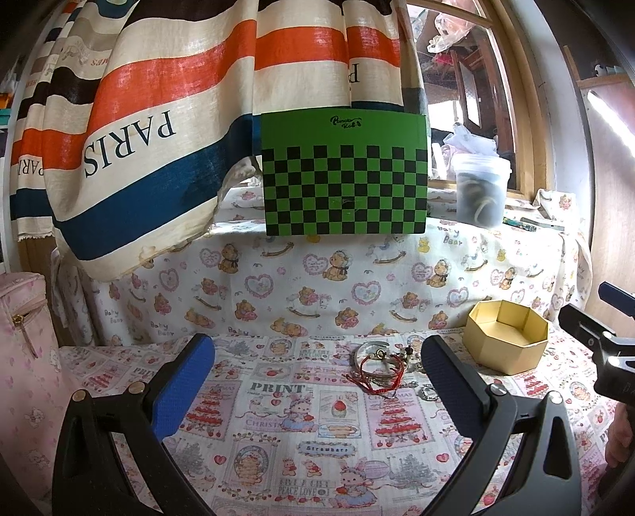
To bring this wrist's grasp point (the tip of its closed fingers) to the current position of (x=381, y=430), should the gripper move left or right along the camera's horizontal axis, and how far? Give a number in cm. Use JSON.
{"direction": "right", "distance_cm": 5.6}

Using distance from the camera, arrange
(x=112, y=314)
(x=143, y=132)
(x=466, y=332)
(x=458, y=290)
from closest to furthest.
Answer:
(x=143, y=132), (x=466, y=332), (x=458, y=290), (x=112, y=314)

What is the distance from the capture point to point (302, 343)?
0.296 meters

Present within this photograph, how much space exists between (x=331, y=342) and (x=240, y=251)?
159 millimetres

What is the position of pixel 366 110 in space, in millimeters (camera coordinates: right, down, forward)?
(50, -154, 204)

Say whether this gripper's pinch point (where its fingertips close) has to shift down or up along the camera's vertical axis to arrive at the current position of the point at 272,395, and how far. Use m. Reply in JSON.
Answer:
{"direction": "down", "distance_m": 0.090}

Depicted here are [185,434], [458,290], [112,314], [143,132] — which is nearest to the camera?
[185,434]

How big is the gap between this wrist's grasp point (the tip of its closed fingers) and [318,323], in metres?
0.184

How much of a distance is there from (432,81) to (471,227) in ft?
4.954

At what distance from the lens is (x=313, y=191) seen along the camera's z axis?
0.236 m

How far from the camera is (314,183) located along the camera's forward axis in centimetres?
23.3

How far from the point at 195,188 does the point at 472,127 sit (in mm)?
1140

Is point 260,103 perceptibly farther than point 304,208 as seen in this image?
Yes

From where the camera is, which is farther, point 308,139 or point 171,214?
point 171,214

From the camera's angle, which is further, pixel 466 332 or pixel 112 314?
pixel 112 314

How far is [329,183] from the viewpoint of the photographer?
0.233 metres

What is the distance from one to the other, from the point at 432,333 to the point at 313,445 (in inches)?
8.72

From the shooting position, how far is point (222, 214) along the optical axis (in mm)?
371

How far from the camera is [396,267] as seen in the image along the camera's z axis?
0.284 meters

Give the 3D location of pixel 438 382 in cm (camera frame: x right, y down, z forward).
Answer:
(5.1, 4.9, 8.3)

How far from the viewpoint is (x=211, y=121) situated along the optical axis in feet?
0.792

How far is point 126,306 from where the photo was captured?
1.027 feet

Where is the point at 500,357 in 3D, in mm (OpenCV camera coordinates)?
(205, 102, 199)

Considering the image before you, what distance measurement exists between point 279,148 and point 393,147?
115 millimetres

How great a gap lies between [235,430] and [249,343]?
0.459 feet

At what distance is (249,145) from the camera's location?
0.756 feet

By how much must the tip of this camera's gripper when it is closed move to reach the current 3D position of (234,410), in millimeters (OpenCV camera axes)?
(-74, 98, 55)
